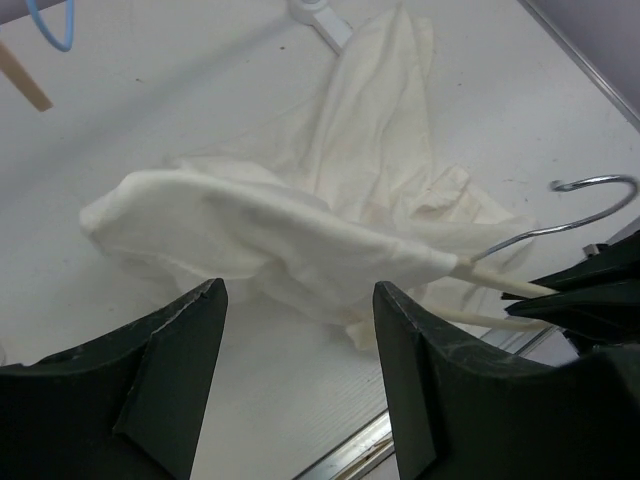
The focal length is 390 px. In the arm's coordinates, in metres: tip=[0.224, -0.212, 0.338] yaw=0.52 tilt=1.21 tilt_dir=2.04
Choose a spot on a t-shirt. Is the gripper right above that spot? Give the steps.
T-shirt: pixel (271, 230)
Spot straight below the gripper: (275, 346)
Error right in the image ≈ -0.011 m
Error up in the image ≈ 0.032 m
Image right, in the arm's axes = (cos(yaw), sin(yaw)) = (cos(0.52), sin(0.52)) = (0.868, 0.497)
Image up, in the arm's axes = (-sin(yaw), cos(yaw)) = (-0.497, 0.868)
Move = error right * image right + error up * image up = -0.011 * (0.868, 0.497) + 0.032 * (-0.497, 0.868) = (-0.025, 0.022) m
New position = tip + move = (0.224, -0.212) + (-0.025, 0.022) = (0.199, -0.190) m
Distance to move = sqrt((-0.025)^2 + 0.022^2) = 0.033 m
Lined up (within 0.02 m)? 0.033 >= 0.02, so no
